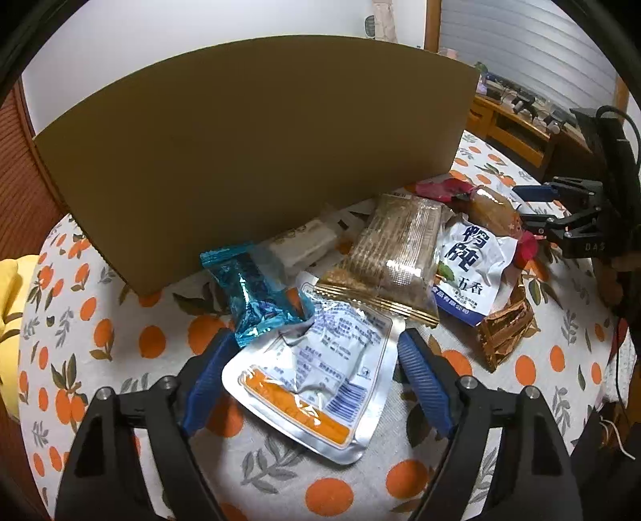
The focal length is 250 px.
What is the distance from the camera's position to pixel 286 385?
8.9 centimetres

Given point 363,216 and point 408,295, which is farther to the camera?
point 363,216

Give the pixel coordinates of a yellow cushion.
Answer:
[10,296]

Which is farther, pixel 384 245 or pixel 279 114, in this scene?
pixel 384 245

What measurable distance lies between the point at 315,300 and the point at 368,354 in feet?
0.12

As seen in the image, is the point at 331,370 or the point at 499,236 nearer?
the point at 331,370

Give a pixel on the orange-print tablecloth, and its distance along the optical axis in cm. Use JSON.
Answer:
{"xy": [120, 361], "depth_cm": 10.4}

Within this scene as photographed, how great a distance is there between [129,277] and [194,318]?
1.94 inches

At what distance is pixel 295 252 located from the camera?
0.451ft

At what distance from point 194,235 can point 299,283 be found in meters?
0.07

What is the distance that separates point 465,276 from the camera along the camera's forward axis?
12.8cm

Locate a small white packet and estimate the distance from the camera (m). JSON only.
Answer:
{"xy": [304, 244], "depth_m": 0.141}

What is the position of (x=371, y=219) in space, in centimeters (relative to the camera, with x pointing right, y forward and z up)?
(3.2, 14.6, 2.9)

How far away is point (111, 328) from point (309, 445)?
0.467 feet

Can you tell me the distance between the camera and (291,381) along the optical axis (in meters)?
0.09

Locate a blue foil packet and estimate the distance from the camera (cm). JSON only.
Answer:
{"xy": [256, 296], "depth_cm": 11.9}

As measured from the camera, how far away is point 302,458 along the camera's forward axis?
0.08m

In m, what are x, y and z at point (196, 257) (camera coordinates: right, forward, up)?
(-0.074, 0.136, 0.005)

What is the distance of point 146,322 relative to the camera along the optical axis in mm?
121

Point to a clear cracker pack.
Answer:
(396,252)

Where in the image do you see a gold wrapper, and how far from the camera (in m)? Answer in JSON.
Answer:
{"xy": [504, 328], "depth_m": 0.103}

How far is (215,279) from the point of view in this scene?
14.2 cm

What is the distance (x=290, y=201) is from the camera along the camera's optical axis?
0.479ft
